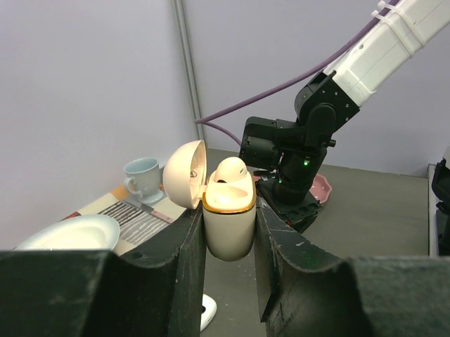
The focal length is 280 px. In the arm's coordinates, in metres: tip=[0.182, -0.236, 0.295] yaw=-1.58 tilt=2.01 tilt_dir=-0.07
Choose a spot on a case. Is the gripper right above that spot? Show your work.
Case: at (228, 225)
Where the gripper would land: (230, 204)
Gap right in the picture ≈ 0.002 m
Gap up in the picture ≈ -0.039 m
Picture right, in the arm's axes = (cos(yaw), sin(yaw)) = (cos(-1.58), sin(-1.58)) = (-0.009, -1.000)
Picture up, in the arm's axes = (-sin(yaw), cos(yaw)) = (1.000, -0.009)
Move = gap right × picture right + gap up × picture up = 0.002 × (-0.009, -1.000) + (-0.039) × (1.000, -0.009) = (-0.039, -0.002) m
New position = tip + move = (0.182, -0.236) + (-0.039, -0.002) = (0.143, -0.238) m
Length of the move = √((-0.039)² + (-0.002)²) = 0.039 m
Lined up (within 0.02 m)? 0.039 ≥ 0.02, so no
